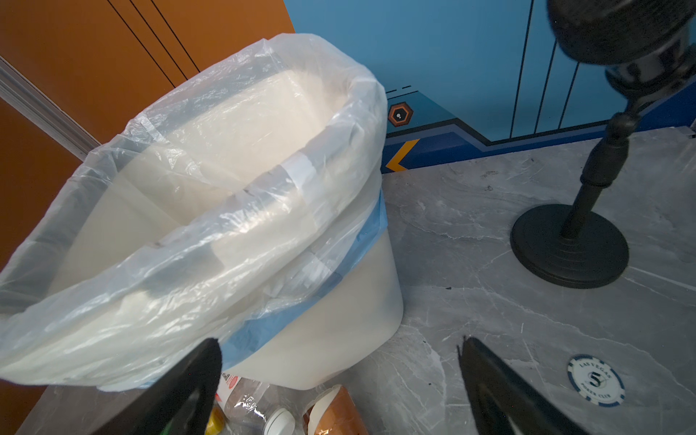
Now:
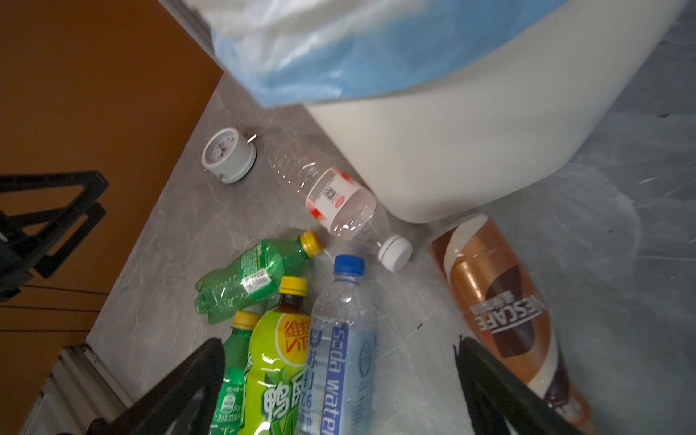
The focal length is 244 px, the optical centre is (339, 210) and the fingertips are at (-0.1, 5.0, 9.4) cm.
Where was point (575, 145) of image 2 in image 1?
[397, 316]
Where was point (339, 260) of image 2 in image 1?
out of view
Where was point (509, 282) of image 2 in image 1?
out of view
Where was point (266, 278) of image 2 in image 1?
out of view
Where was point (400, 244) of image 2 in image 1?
[282, 420]
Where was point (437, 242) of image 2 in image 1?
[304, 417]
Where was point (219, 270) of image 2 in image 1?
out of view
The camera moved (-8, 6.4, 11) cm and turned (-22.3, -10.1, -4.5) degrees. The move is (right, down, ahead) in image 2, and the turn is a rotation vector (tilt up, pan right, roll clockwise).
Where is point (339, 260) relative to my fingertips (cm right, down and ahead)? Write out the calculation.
In image 1: out of view, so can't triangulate
Estimated depth ≈ 25.6 cm
Right of the camera ≈ 0.0 cm
Down from the camera ≈ 4.9 cm
Offset = (right, down, depth) - fingertips = (0.0, 4.9, 25.6) - (-0.1, 5.0, 9.4) = (0.1, -0.1, 16.2) cm
Between the fingers? no
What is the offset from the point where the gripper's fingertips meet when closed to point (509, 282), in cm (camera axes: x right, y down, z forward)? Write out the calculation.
In image 1: out of view, so can't triangulate
Estimated depth ≈ 17.4 cm
Right of the camera ≈ 12.2 cm
Down from the camera ≈ 4.8 cm
Offset = (right, down, depth) - fingertips = (12.2, 4.8, 17.4) - (-0.1, 5.0, 9.4) = (12.3, -0.2, 8.0) cm
Between the fingers? no
